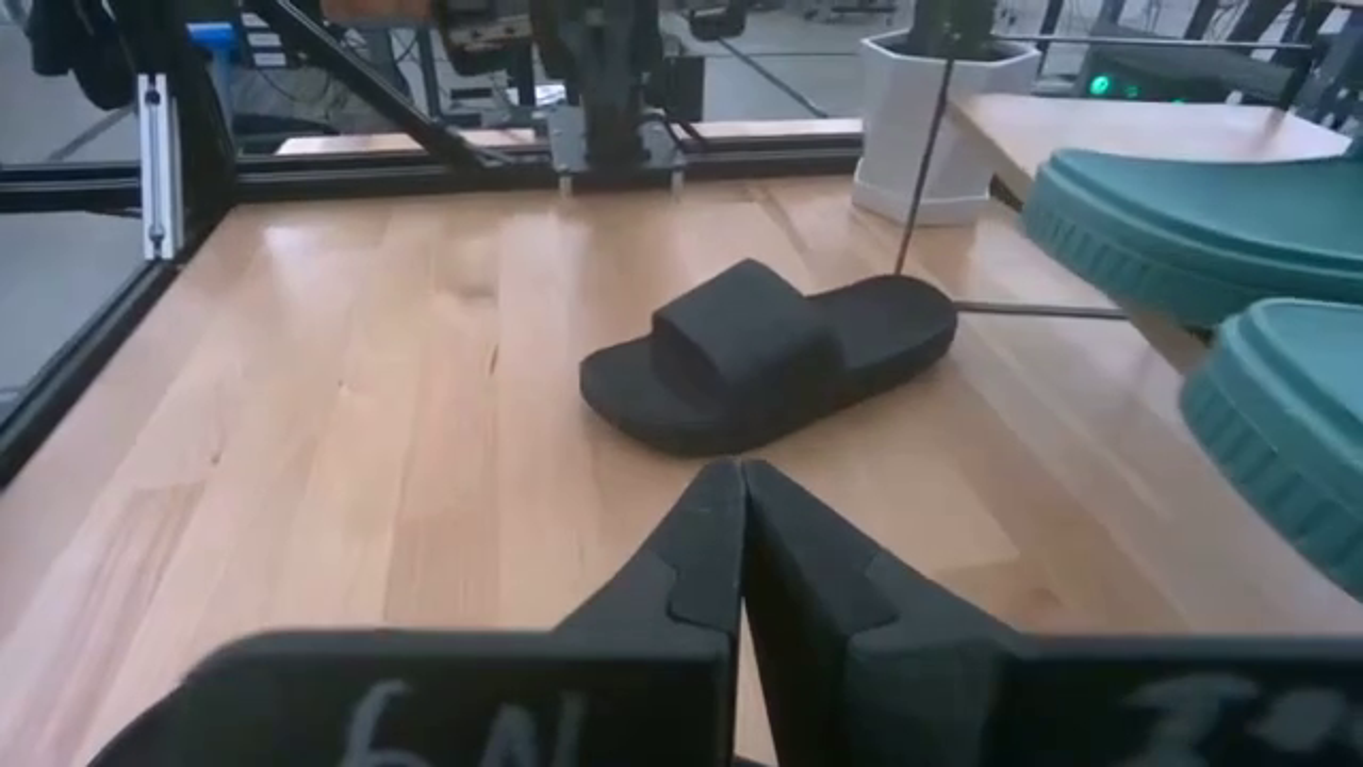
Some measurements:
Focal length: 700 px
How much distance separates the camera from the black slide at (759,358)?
35.8 cm
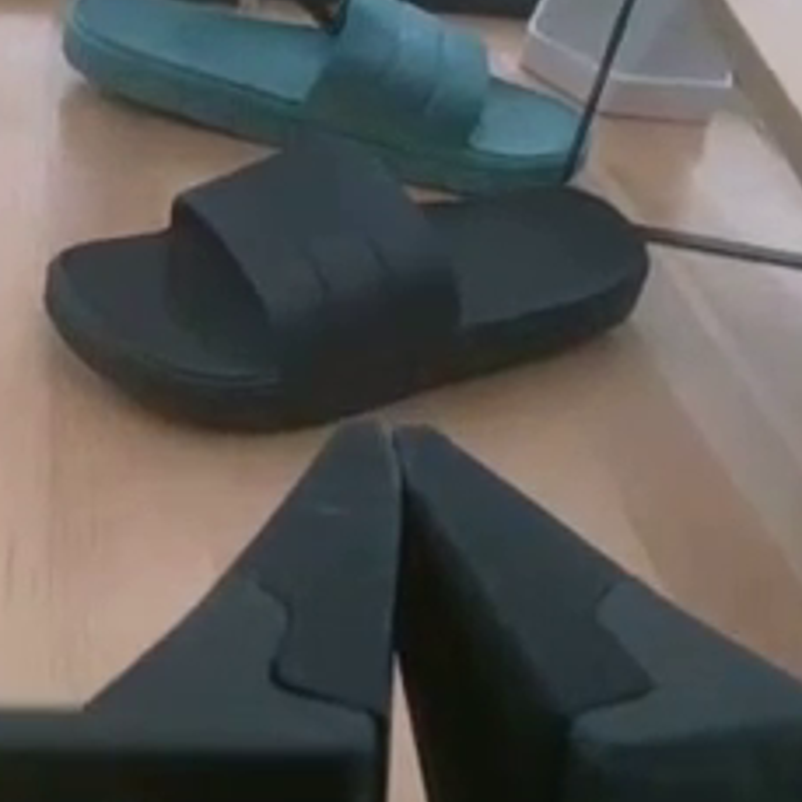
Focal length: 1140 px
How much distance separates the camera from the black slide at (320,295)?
37.5 cm
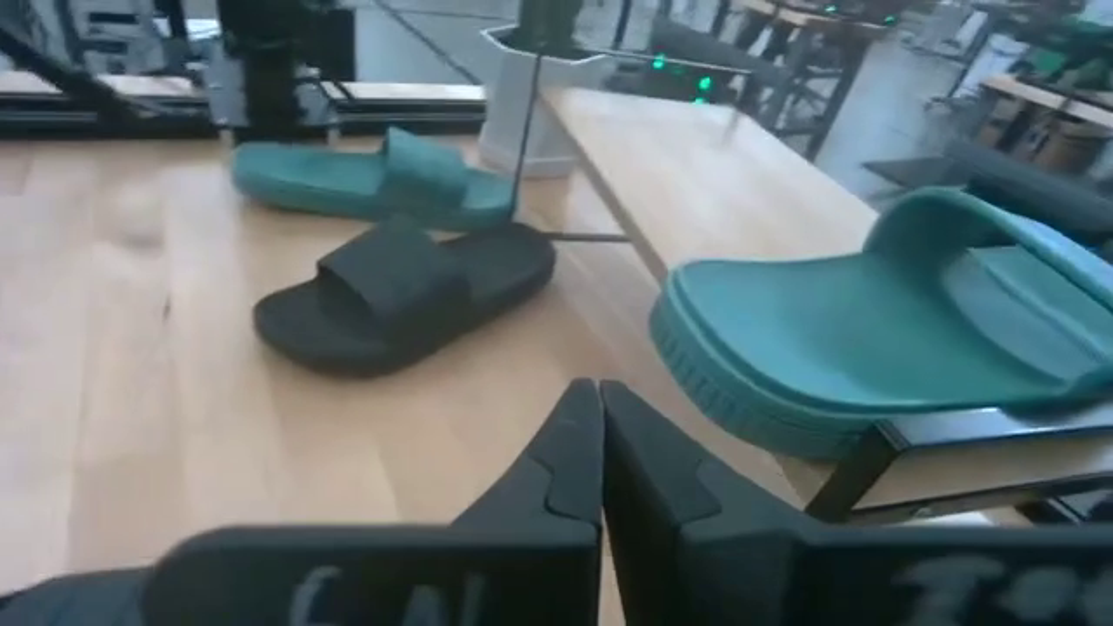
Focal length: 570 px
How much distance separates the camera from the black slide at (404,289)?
37.5 cm
